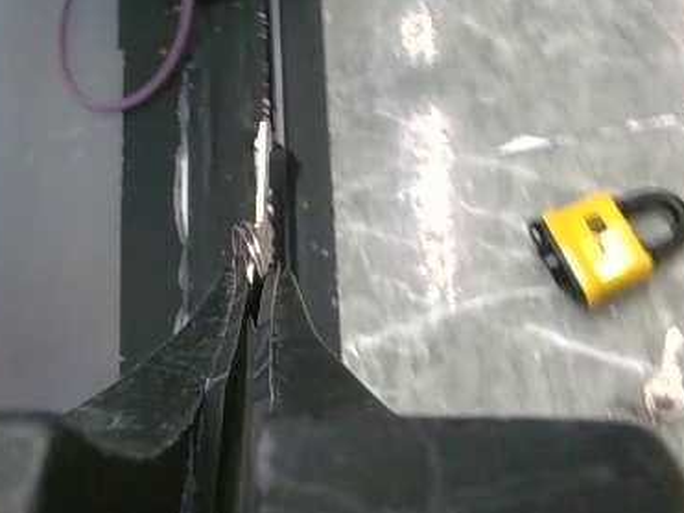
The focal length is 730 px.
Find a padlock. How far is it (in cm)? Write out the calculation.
Pixel: (590, 248)
Edges: (549, 270), (681, 199)
Size in the image = √((681 − 549)² + (270 − 199)²) = 150 px
Real size ≈ 7.1 cm
Depth = focal length × real size / size in the image = 730 × 7.1 / 150 = 34.6 cm
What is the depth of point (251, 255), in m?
0.15
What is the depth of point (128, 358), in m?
0.48
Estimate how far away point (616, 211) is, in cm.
34.5
